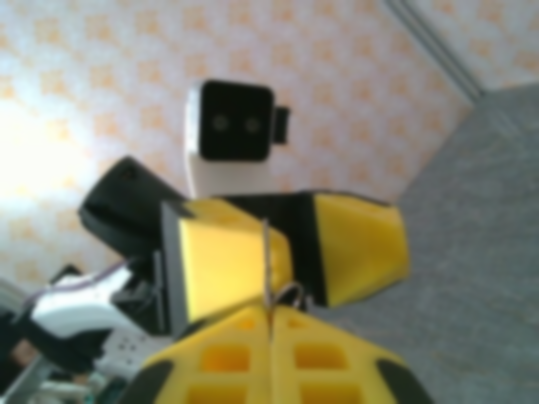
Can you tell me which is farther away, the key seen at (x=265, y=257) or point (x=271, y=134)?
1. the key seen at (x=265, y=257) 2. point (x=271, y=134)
2

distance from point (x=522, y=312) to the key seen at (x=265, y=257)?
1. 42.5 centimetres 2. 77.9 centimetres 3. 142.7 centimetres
1

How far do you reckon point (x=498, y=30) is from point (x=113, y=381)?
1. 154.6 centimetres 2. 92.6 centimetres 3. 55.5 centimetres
1

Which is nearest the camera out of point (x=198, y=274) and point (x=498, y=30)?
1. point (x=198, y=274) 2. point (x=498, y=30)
1

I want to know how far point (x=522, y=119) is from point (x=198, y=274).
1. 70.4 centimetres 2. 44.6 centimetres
1

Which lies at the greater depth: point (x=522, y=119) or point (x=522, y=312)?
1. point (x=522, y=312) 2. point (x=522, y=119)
2

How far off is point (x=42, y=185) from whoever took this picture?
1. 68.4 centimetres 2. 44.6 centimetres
1

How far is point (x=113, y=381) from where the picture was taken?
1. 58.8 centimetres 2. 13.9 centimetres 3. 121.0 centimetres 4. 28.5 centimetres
3

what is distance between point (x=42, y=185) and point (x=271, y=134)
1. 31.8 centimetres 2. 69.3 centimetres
2

